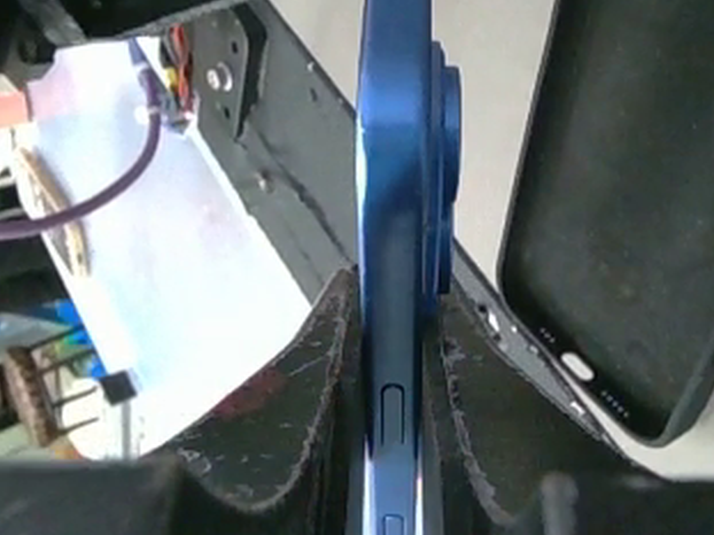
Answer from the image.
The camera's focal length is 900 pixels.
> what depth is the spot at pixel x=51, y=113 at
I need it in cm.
79 cm, roughly.
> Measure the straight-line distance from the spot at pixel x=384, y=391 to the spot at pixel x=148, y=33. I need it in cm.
I'd say 16 cm.
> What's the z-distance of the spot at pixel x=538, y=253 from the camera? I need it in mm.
About 277 mm from the camera.
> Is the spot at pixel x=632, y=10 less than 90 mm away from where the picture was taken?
No.
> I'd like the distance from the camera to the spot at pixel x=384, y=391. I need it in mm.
It's about 95 mm away.
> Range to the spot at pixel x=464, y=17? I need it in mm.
Looks like 269 mm.
